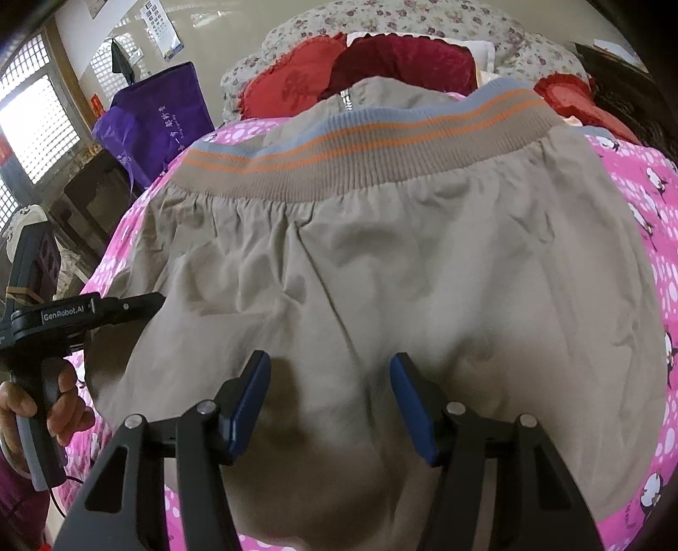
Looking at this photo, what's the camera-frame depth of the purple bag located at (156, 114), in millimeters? Close to 411 mm.
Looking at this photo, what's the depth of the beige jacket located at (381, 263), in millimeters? Close to 134 mm.
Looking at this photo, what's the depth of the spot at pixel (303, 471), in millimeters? Close to 93 mm.
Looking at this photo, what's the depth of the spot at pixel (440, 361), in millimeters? Close to 106 mm.
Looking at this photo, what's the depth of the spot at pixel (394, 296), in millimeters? Close to 126 mm.
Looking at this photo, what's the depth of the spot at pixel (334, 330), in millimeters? Close to 125 mm.
